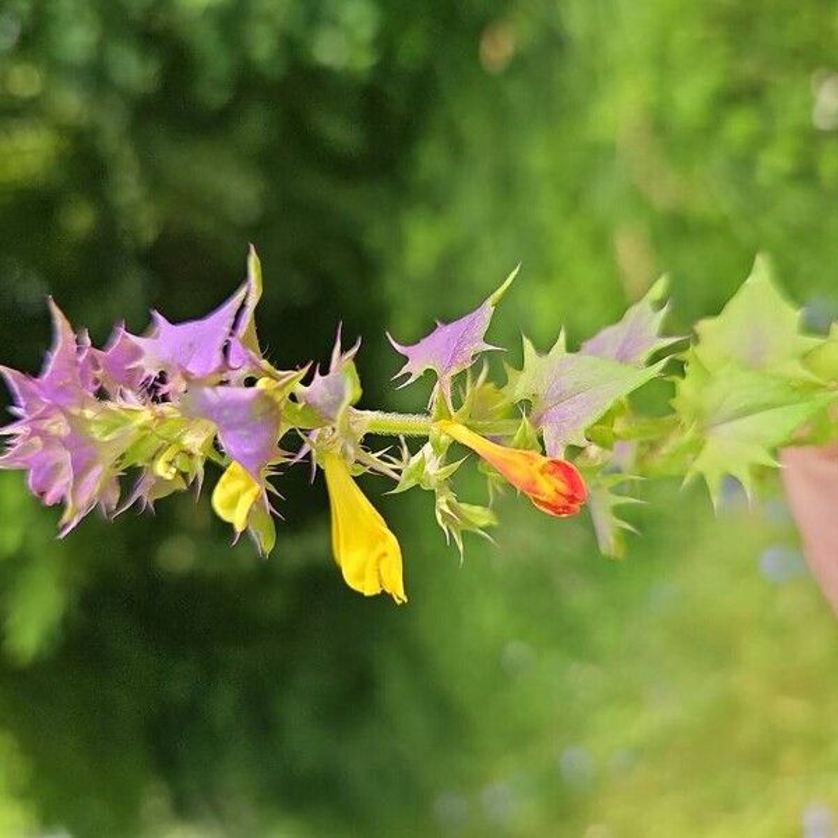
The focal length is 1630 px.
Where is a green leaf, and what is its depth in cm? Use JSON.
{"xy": [739, 419], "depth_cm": 18.6}
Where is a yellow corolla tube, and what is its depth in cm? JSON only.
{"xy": [361, 535], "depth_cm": 17.0}
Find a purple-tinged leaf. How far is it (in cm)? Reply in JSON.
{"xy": [450, 345], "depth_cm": 17.4}
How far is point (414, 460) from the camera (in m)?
0.170
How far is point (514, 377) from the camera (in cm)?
18.1
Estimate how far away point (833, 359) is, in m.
0.191
